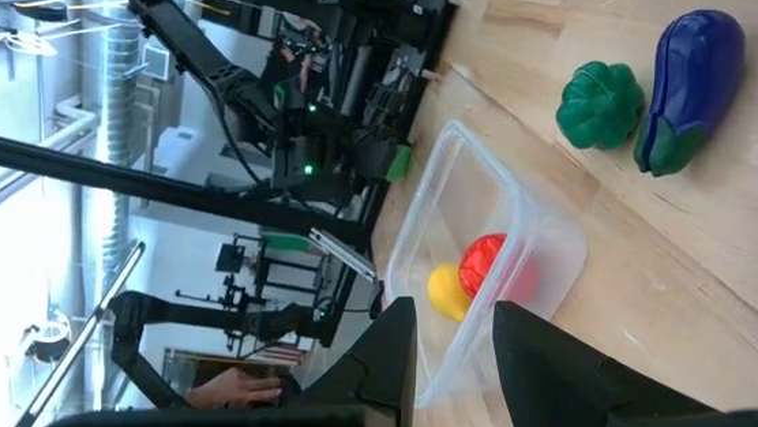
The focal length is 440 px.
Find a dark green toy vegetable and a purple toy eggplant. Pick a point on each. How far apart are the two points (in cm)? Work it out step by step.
Dark green toy vegetable: pixel (601, 97), depth ≈ 24.1 cm
Purple toy eggplant: pixel (701, 47), depth ≈ 19.3 cm
Gap across the image ≈ 2.3 cm
Depth gap = 24.1 - 19.3 = 4.8 cm
Distance = √(gap across the image² + depth gap²) = √(2.3² + 4.8²) = 5.3 cm
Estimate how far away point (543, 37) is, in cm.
38.4
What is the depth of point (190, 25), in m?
0.52
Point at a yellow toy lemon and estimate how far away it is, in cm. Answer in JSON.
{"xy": [450, 300], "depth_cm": 36.9}
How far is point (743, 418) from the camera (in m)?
0.04
